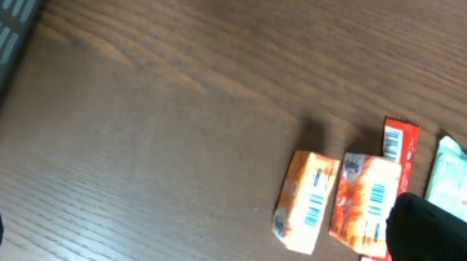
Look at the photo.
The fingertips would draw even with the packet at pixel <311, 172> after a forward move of 176 millimeters.
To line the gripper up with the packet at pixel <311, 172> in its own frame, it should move 93 millimeters right and 135 millimeters down.
